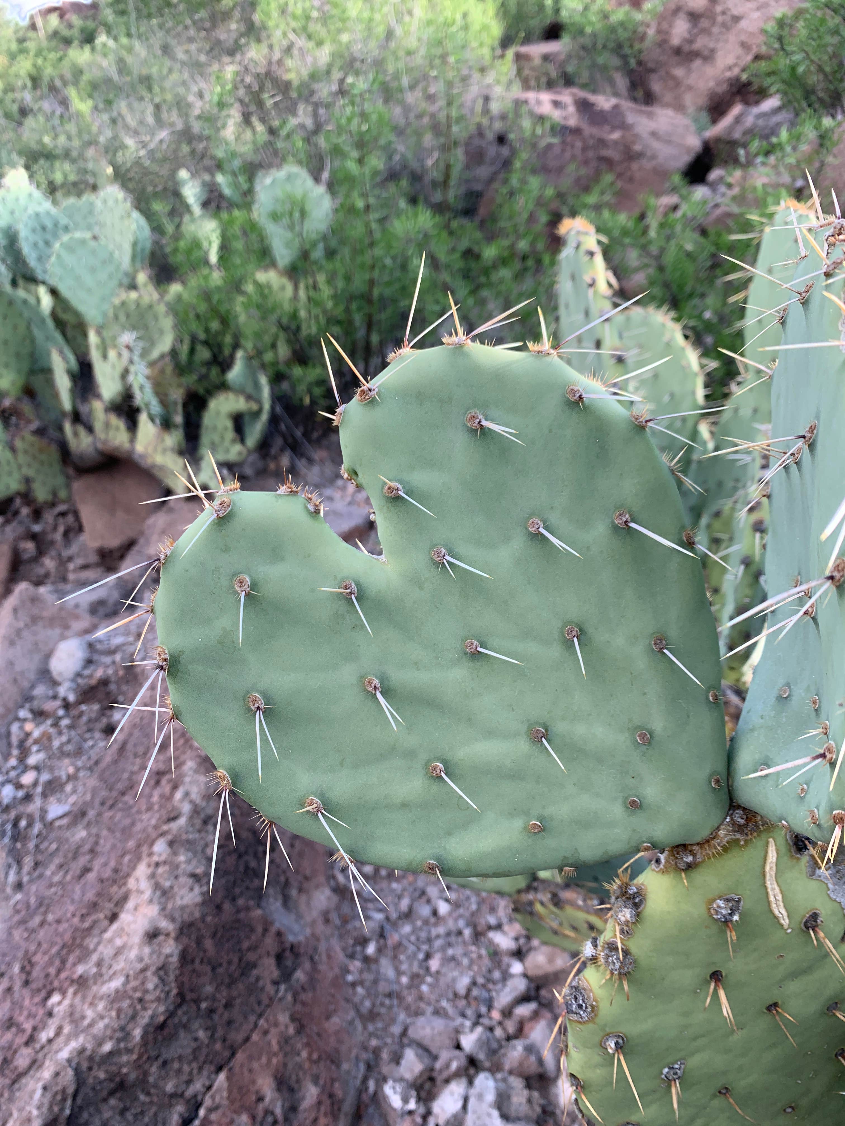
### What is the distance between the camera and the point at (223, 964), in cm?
46.0 cm

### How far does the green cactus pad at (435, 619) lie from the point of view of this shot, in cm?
36.3 cm

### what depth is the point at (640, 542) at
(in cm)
35.7 cm

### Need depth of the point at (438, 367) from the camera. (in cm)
35.3 cm

